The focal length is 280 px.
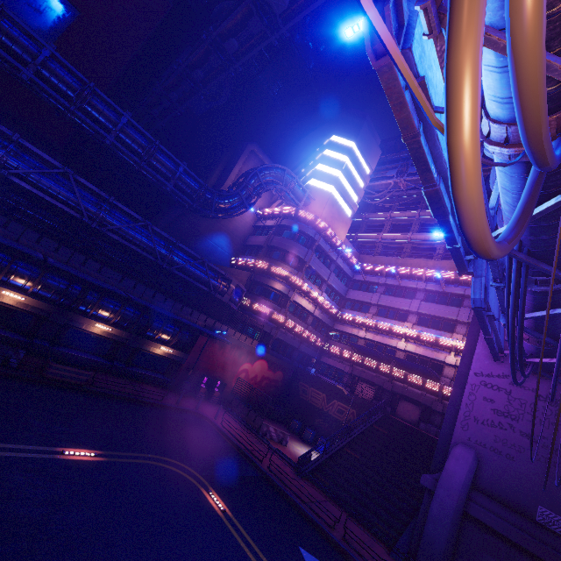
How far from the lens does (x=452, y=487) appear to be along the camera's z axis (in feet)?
43.1

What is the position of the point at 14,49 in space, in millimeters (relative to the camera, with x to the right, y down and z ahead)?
(-15990, -13883, 16859)

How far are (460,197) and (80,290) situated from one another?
22.3 meters

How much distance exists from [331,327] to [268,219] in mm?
16936

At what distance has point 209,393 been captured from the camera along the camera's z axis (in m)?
25.8

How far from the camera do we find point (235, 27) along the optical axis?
18.7 metres

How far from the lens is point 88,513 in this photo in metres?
8.24

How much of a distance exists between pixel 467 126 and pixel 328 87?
240 ft

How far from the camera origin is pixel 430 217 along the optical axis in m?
45.4

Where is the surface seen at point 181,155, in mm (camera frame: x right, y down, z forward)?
(-16249, -20582, 46219)

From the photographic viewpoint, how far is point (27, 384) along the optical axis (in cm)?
1388

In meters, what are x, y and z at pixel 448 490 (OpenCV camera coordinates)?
(7.87, 9.84, 13.15)

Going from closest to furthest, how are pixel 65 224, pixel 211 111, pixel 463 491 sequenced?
pixel 463 491 → pixel 65 224 → pixel 211 111

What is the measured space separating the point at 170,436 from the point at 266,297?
18.2m

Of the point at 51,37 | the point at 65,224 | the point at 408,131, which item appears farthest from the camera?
the point at 51,37

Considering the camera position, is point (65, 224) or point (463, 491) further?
point (65, 224)

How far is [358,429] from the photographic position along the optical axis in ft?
75.4

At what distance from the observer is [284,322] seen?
31.2 metres

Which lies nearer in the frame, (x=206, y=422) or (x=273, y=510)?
(x=273, y=510)

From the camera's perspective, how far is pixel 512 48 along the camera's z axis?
1.92 meters

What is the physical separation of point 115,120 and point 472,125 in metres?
25.3

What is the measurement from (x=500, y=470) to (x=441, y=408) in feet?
47.3
